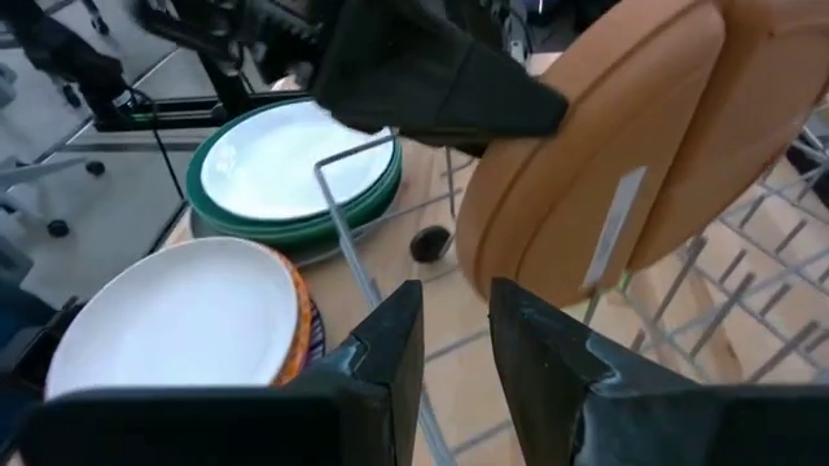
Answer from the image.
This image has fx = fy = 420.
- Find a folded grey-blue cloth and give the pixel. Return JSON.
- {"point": null}
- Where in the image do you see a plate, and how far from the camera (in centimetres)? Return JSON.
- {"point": [596, 170], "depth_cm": 13.1}
